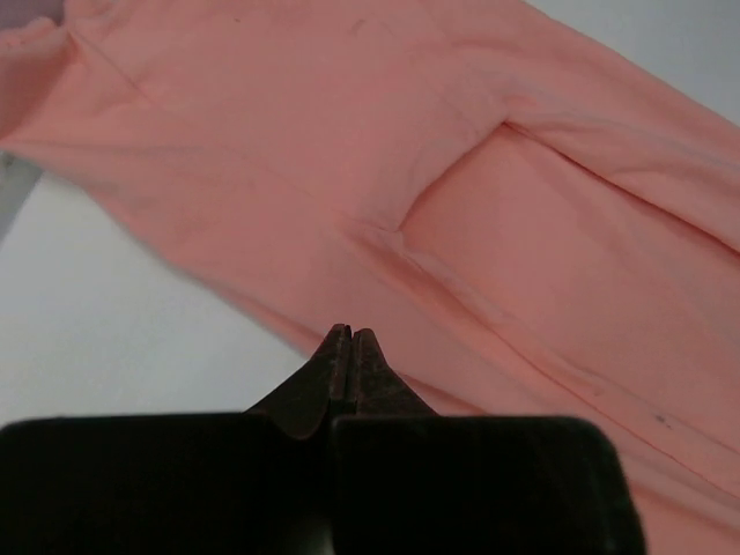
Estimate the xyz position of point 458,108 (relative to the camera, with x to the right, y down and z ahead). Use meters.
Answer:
(0.050, -0.102, 0.263)

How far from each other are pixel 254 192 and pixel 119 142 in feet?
0.26

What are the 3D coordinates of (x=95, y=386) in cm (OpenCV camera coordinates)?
(-14.3, 5.3, 23.0)

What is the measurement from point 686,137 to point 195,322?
11.76 inches

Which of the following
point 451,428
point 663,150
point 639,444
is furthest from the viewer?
point 663,150

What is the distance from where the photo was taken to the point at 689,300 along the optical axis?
24.7 centimetres

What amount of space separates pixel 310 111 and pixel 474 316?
14.7 centimetres

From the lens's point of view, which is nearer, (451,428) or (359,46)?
(451,428)

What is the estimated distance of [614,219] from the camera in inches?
9.97

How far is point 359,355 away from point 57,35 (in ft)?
0.89

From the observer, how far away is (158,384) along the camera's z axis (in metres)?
0.23

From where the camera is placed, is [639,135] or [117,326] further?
[639,135]

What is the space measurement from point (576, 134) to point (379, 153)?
11.4cm

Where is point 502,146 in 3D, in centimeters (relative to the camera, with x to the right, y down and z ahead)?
(7.5, -8.0, 26.1)

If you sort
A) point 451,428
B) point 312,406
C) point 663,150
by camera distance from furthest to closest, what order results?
1. point 663,150
2. point 312,406
3. point 451,428

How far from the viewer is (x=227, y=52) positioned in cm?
26.0

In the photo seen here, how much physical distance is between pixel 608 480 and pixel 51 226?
287mm

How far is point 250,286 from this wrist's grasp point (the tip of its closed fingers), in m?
0.11

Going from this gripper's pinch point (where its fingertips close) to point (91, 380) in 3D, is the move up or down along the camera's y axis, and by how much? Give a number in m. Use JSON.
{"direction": "down", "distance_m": 0.034}

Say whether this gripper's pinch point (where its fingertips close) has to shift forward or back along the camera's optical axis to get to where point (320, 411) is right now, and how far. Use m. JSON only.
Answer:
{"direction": "back", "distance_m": 0.070}

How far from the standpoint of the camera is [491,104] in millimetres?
263

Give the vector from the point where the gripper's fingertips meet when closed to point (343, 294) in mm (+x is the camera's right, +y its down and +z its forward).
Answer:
(-10, -11, 89)

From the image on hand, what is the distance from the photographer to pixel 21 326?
0.23m

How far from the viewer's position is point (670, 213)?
0.836 feet

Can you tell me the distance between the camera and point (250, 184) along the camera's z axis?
246 millimetres

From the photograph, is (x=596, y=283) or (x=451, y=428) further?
(x=596, y=283)

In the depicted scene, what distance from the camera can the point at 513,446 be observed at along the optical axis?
3.2 cm
